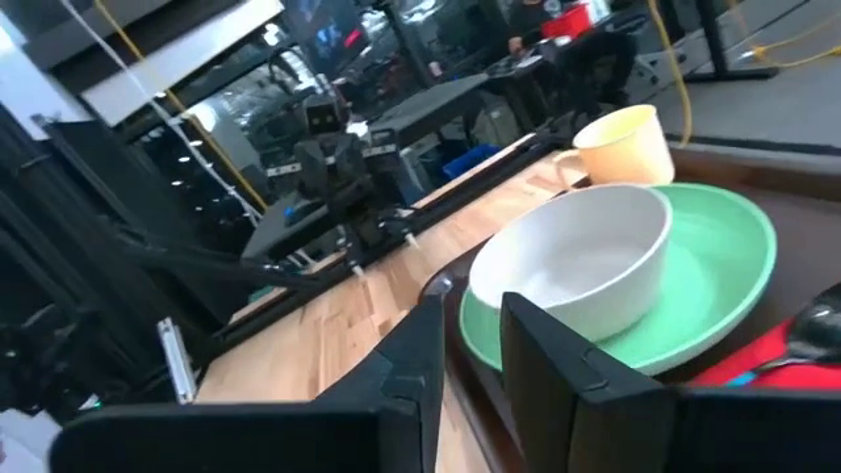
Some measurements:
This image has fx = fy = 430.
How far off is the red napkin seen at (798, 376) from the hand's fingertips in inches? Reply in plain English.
The fingertips are 9.7 in from the red napkin seen at (798, 376).
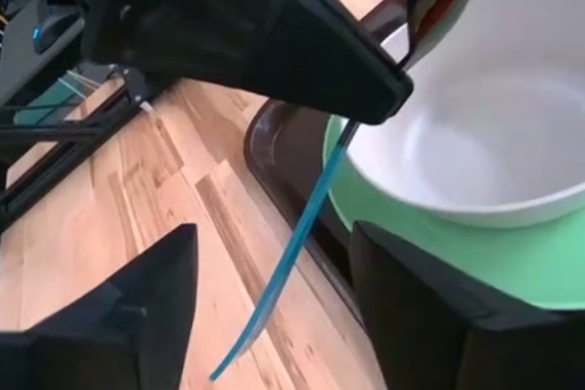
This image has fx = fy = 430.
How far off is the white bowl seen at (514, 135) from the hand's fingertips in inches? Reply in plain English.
The fingertips are 9.9 in from the white bowl seen at (514, 135).
